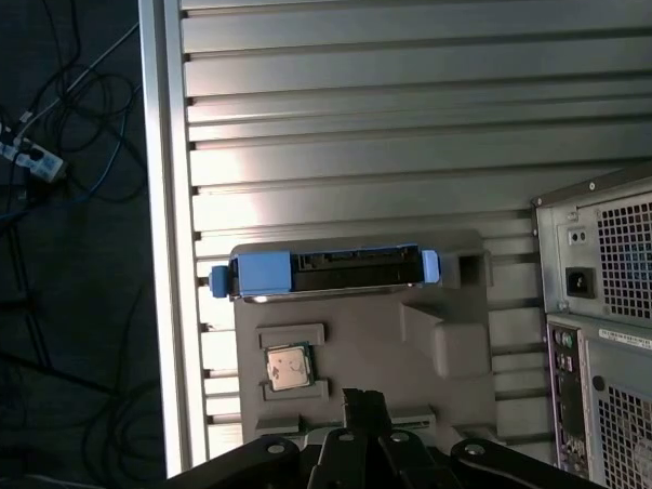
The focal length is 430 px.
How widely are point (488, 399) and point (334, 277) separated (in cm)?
23.2

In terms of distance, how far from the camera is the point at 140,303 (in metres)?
1.169

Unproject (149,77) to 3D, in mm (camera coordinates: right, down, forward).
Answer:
(-155, -147, 377)

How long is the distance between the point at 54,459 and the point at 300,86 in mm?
1286

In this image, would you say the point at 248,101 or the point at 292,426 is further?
the point at 248,101

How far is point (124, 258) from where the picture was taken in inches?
46.22

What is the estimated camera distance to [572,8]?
15.15 inches

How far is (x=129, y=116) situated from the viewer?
1197 mm

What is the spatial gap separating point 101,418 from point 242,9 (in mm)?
1170

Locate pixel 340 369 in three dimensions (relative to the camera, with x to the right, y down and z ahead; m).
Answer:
(0.012, 0.106, 0.362)

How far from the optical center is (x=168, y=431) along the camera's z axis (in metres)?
0.363

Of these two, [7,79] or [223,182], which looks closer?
[223,182]

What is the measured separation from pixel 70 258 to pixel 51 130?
1.185 feet

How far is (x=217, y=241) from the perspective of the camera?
0.373 m

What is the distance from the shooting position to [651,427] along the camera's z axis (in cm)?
25.4

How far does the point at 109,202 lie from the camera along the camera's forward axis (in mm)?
1182

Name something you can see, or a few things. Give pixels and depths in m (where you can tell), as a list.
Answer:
- grey fixture plate [418, 353]
- disk [327, 274]: 0.219 m
- processor chip [291, 368]: 0.349 m

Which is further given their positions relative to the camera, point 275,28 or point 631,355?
point 275,28
